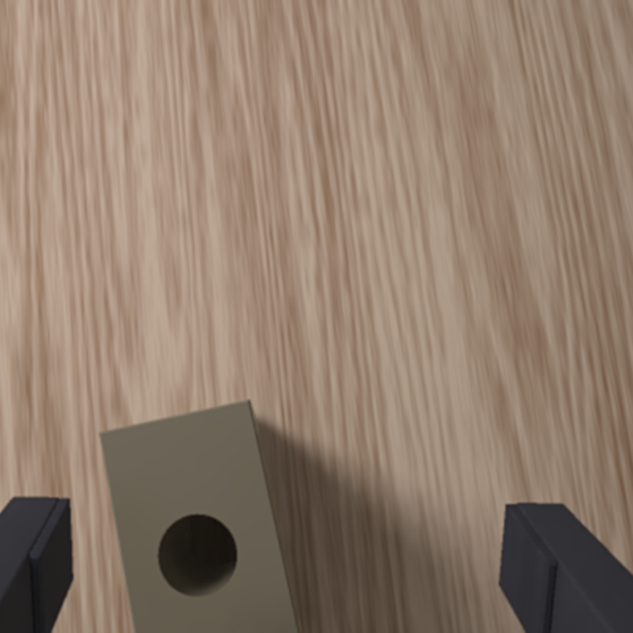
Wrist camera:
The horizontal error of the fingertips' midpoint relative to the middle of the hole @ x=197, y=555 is 22 mm.
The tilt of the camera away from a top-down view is 11°.
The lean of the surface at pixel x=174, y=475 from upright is 90°.
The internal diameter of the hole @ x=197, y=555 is 19 mm.
